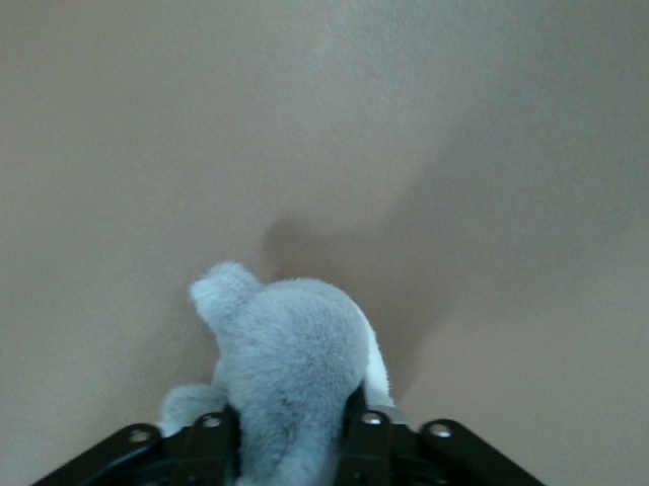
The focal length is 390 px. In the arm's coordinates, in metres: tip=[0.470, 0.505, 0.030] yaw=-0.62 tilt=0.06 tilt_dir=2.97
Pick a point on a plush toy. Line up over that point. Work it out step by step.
Plush toy: at (298, 346)
Going straight down, the gripper lands at: (301, 387)
Offset right in the picture ~ 0.004 m
Offset up in the picture ~ 0.034 m
Picture right, in the arm's axes = (cos(yaw), sin(yaw)) = (cos(-0.62), sin(-0.62)) = (0.814, -0.581)
Picture up, in the arm's axes = (-sin(yaw), cos(yaw)) = (0.581, 0.814)
Move = offset right * picture right + offset up * picture up = 0.004 * (0.814, -0.581) + 0.034 * (0.581, 0.814) = (0.023, 0.025) m
Target = tip + move = (0.470, 0.505) + (0.023, 0.025) = (0.493, 0.530) m
Length of the move = sqrt(0.023**2 + 0.025**2) = 0.034 m
Lined up to begin with (within 0.02 m)? 0.034 >= 0.02, so no
